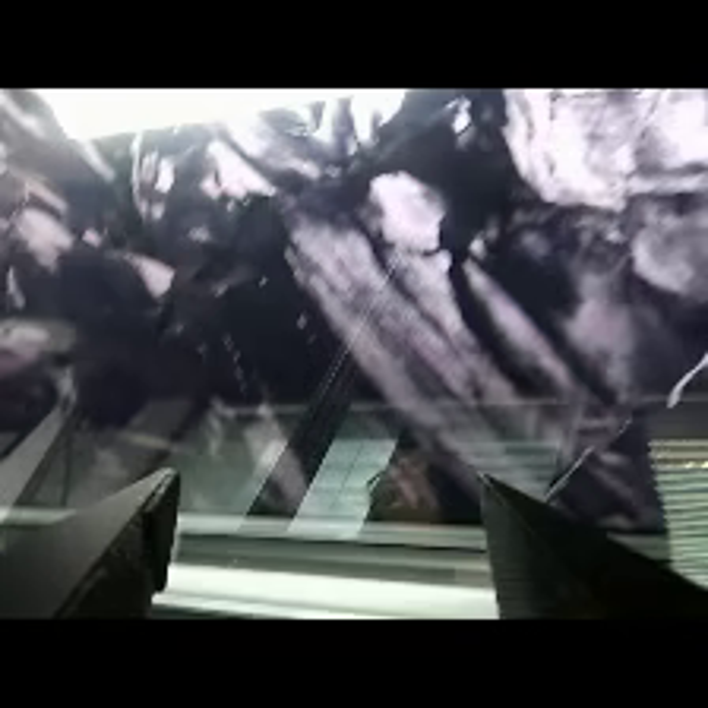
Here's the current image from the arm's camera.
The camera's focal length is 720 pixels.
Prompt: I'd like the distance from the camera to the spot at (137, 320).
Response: ~0.354 m

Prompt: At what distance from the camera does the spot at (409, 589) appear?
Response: ~0.409 m

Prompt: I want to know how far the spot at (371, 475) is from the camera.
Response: ~0.369 m

